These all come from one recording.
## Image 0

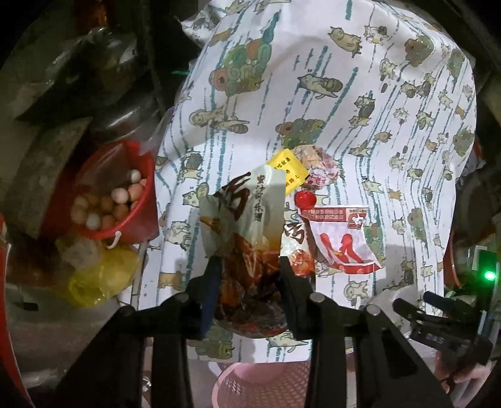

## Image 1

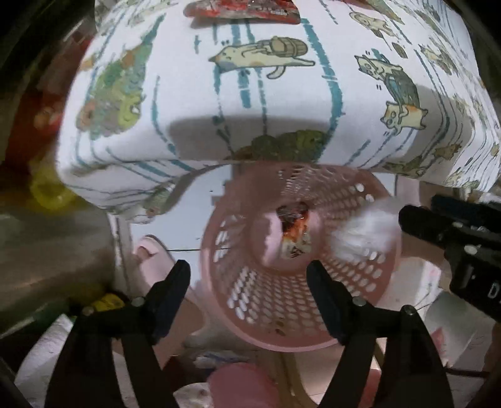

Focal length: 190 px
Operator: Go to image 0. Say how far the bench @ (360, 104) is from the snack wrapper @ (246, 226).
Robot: 22.7 centimeters
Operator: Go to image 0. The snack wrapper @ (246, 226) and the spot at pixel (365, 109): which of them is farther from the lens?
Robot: the spot at pixel (365, 109)
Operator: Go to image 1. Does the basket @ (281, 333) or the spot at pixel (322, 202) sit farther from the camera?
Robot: the spot at pixel (322, 202)
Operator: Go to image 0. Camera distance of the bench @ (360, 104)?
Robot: 19.2 centimeters
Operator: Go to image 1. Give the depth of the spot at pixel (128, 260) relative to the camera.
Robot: 39.9 centimeters
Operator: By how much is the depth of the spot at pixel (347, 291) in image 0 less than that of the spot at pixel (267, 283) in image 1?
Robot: 13.2 centimeters
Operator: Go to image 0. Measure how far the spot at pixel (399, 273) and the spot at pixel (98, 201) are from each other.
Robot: 64.4 centimeters
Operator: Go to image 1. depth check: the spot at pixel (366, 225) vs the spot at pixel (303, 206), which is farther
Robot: the spot at pixel (303, 206)
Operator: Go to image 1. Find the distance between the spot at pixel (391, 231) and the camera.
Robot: 19.2 centimeters
